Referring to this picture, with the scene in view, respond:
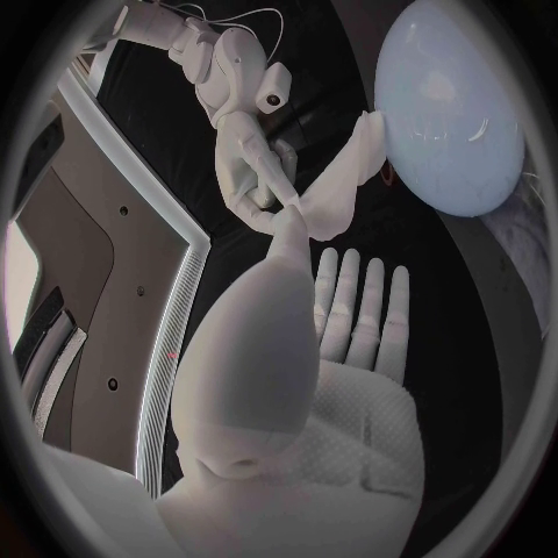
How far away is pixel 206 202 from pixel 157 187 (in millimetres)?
512

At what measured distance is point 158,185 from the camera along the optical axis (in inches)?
44.52

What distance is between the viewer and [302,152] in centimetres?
98.7

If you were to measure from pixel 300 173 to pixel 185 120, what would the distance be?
920mm

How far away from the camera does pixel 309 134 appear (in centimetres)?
88.8

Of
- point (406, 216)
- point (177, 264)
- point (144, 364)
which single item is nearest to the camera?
point (406, 216)

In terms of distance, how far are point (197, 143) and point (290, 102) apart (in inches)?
27.99

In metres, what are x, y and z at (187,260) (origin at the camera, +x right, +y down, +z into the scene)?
(-0.872, -0.143, 1.330)

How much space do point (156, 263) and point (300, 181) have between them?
4.093 ft

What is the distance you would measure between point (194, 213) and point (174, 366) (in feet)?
3.807

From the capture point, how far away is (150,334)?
950 millimetres

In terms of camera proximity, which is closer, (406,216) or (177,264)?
(406,216)

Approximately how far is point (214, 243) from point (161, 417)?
4.410 ft

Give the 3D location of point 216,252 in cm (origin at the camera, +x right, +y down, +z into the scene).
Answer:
(-59.8, -20.3, 140.0)

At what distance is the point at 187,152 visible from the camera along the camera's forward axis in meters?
0.979

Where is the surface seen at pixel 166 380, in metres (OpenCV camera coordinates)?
(-0.863, 0.609, 0.921)

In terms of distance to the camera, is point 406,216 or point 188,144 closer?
point 406,216

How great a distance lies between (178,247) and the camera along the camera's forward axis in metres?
1.270

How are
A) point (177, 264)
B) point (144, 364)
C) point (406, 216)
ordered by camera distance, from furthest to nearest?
point (177, 264)
point (144, 364)
point (406, 216)

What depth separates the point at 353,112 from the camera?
70.9 cm

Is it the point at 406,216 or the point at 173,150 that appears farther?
the point at 173,150

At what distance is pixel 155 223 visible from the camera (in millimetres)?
1091

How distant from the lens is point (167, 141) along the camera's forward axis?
2.963ft
